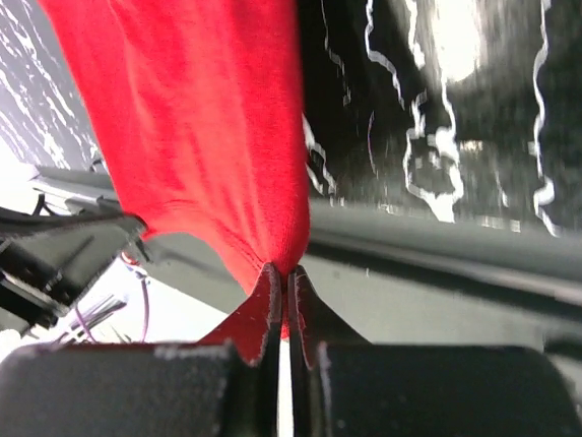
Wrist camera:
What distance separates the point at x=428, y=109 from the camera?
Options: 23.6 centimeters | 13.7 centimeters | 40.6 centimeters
13.7 centimeters
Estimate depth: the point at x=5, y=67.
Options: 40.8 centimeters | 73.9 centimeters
40.8 centimeters
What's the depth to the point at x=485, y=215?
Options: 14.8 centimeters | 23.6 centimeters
14.8 centimeters
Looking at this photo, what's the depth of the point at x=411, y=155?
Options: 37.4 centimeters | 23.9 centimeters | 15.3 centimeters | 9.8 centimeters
15.3 centimeters
